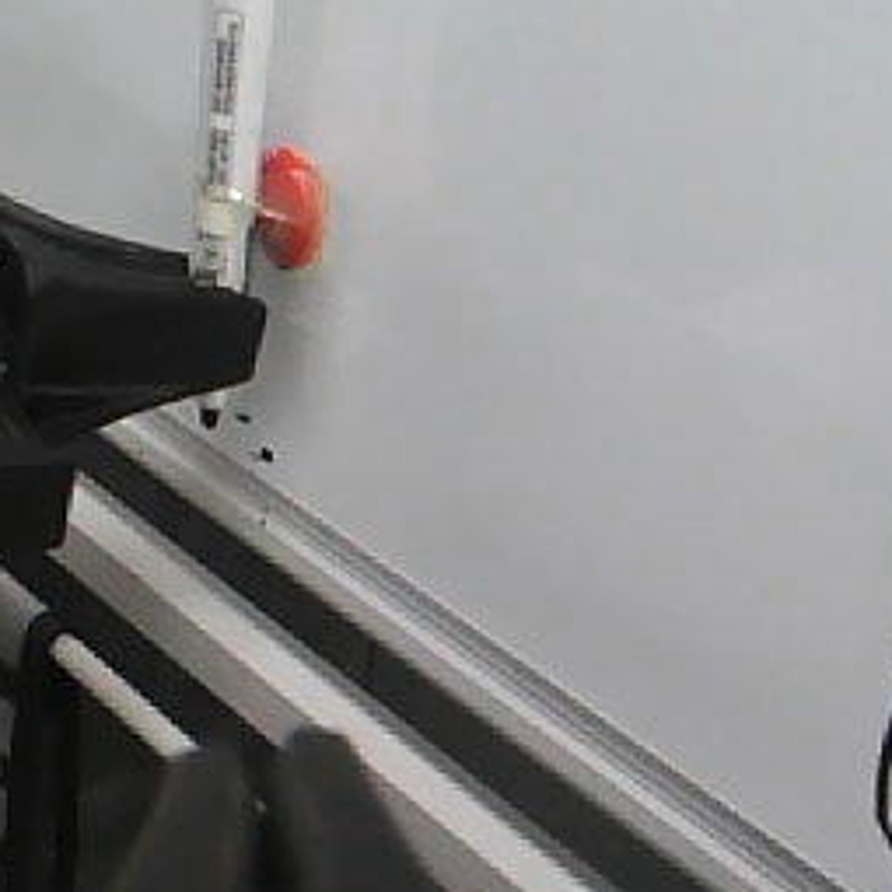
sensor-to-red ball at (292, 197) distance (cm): 39.4
